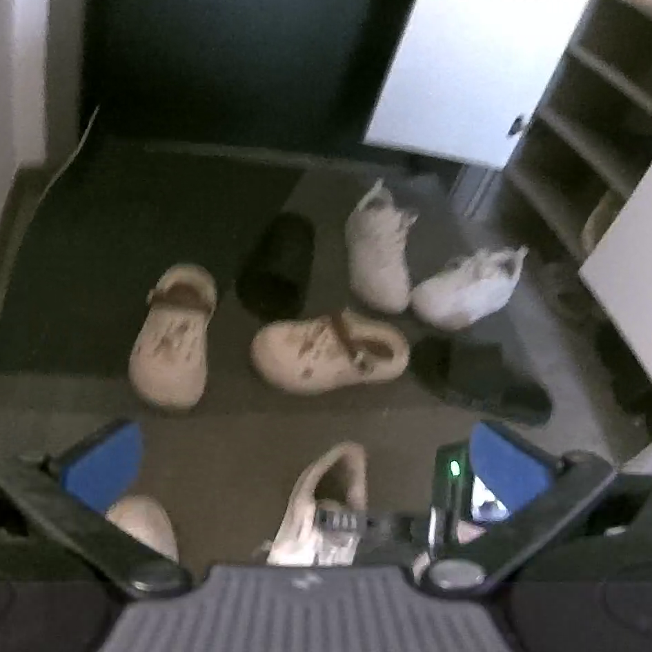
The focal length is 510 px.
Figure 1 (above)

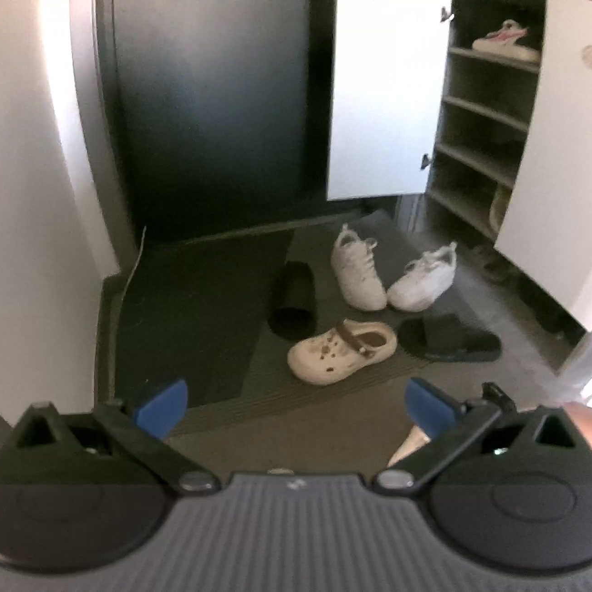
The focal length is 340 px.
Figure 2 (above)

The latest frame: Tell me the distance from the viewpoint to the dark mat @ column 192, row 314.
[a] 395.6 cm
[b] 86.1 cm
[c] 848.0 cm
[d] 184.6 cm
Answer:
[b]
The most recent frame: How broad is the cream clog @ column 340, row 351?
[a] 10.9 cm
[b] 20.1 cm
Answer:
[a]
